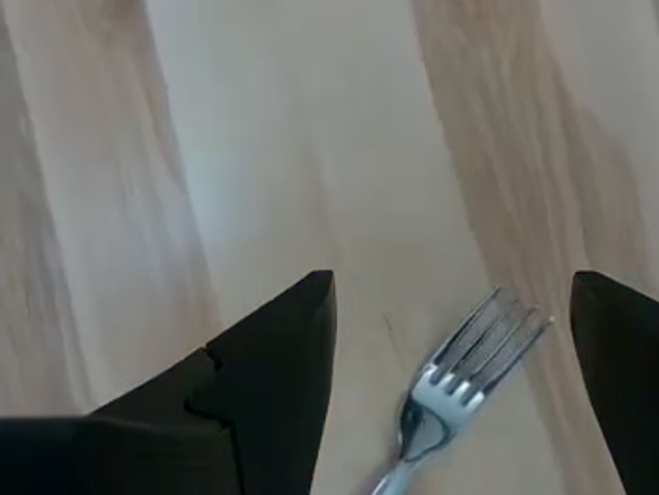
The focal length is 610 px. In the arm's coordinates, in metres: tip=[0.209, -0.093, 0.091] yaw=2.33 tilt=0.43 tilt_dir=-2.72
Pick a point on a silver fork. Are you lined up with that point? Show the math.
Silver fork: at (482, 349)
Spot straight below the gripper: (387, 265)
Gap right in the picture ~ 0.034 m
Gap up in the picture ~ -0.030 m
Picture right, in the arm's axes = (cos(yaw), sin(yaw)) = (cos(2.33), sin(2.33)) = (-0.688, 0.725)
Picture up, in the arm's axes = (-sin(yaw), cos(yaw)) = (-0.725, -0.688)
Move = gap right * picture right + gap up * picture up = 0.034 * (-0.688, 0.725) + (-0.030) * (-0.725, -0.688) = (-0.002, 0.045) m
Goal = tip + move = (0.209, -0.093) + (-0.002, 0.045) = (0.207, -0.048) m
Length of the move = sqrt((-0.002)**2 + 0.045**2) = 0.045 m
Lined up (within 0.02 m)? 0.045 >= 0.02, so no
